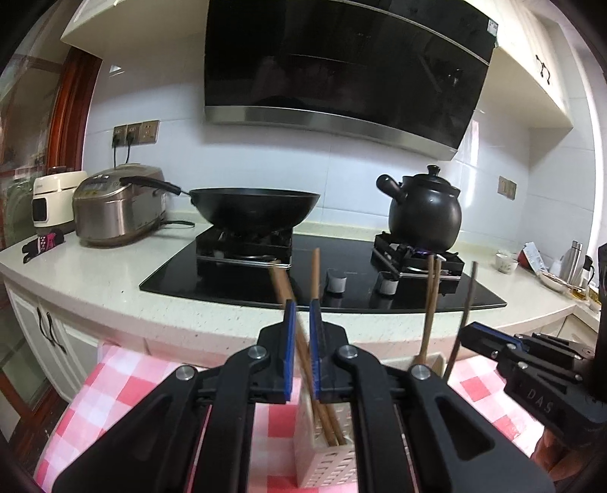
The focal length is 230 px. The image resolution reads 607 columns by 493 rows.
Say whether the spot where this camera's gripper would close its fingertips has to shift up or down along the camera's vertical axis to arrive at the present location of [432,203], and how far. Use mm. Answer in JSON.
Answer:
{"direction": "up", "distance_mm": 145}

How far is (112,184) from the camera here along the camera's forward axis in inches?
16.94

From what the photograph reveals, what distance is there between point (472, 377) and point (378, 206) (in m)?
0.680

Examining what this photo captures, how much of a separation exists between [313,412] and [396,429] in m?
0.113

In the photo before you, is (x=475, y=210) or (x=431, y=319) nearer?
(x=431, y=319)

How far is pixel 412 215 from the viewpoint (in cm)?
51.6

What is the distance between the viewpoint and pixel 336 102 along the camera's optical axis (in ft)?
1.976

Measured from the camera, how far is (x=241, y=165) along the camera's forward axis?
770mm

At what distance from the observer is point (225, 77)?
1.730ft

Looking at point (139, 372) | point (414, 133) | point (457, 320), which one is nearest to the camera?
point (139, 372)

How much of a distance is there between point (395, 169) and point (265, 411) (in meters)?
0.859

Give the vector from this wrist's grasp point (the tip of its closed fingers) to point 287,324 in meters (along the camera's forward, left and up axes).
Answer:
(-0.033, 0.006, 0.002)

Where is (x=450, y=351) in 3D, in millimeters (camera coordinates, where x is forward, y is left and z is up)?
(319, -255, -176)

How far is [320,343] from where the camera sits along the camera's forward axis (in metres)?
0.085

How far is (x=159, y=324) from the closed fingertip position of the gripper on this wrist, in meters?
0.249

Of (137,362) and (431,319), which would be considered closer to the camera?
(431,319)

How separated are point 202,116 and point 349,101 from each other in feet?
1.708

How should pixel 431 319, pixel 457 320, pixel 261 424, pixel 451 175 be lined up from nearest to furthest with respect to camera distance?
pixel 431 319 → pixel 261 424 → pixel 457 320 → pixel 451 175

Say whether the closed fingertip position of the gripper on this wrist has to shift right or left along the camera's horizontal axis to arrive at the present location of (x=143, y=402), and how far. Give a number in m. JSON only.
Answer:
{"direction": "left", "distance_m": 0.048}

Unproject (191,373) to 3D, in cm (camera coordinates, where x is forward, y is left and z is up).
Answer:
(6.4, 3.7, -4.1)

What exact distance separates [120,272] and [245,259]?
276 millimetres

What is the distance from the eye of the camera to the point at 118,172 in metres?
0.466

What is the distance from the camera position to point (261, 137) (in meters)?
0.745

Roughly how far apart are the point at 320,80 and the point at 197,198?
1.580 feet

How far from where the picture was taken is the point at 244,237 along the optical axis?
0.494m

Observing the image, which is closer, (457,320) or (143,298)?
(143,298)

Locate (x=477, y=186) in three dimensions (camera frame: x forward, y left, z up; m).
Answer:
(0.838, -0.812, 0.293)
